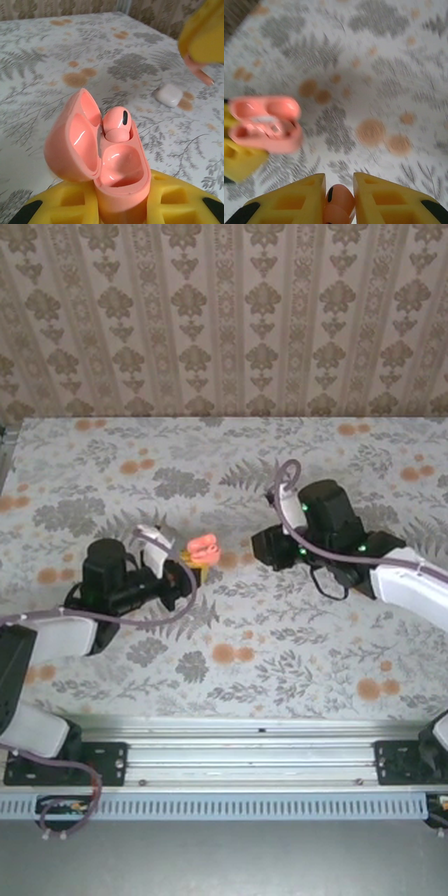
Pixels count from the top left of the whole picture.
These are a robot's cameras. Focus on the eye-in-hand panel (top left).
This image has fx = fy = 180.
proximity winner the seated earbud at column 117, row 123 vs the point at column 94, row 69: The seated earbud at column 117, row 123
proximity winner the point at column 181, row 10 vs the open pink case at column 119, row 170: The open pink case at column 119, row 170
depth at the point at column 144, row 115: 31.3 centimetres
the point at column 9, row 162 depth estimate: 20.3 centimetres
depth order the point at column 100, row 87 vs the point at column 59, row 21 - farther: The point at column 59, row 21
